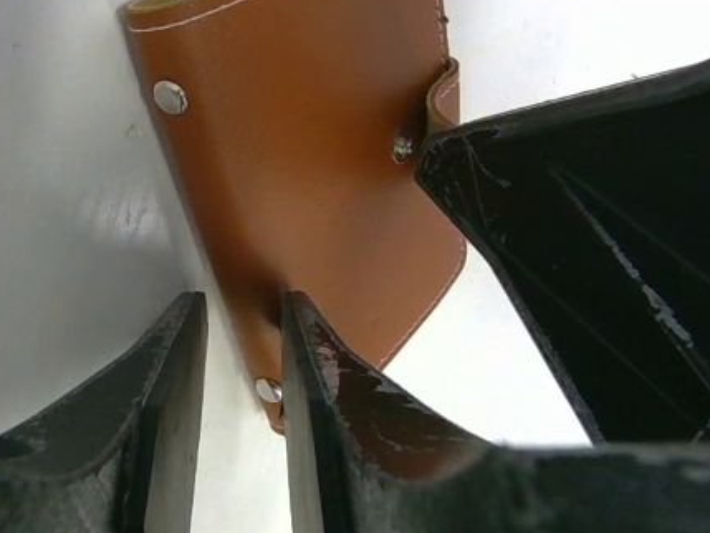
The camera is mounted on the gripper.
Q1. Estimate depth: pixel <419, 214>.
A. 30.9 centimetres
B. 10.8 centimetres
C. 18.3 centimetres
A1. C.

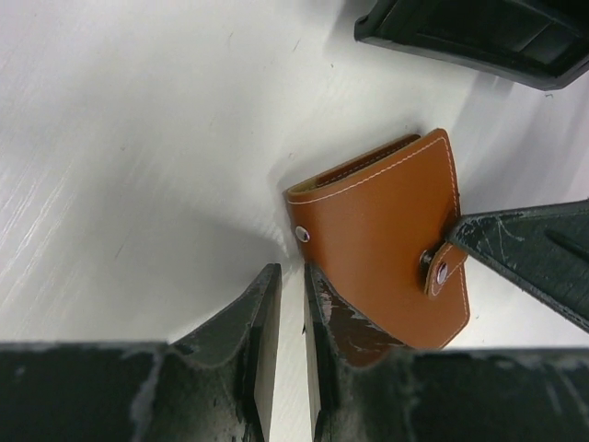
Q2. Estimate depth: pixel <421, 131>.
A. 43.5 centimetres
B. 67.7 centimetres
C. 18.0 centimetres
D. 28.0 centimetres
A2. C.

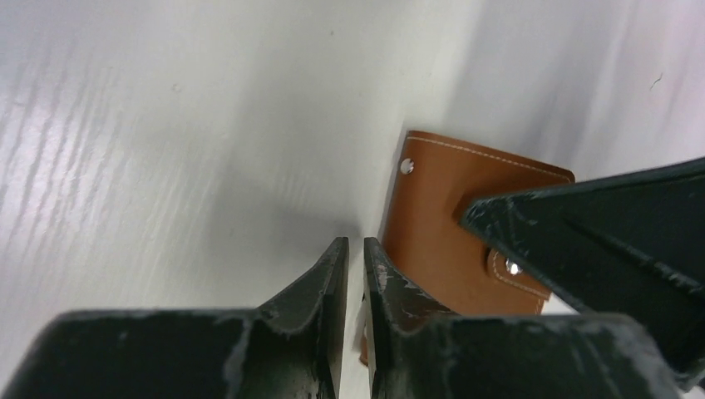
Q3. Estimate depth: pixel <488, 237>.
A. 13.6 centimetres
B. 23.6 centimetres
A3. A.

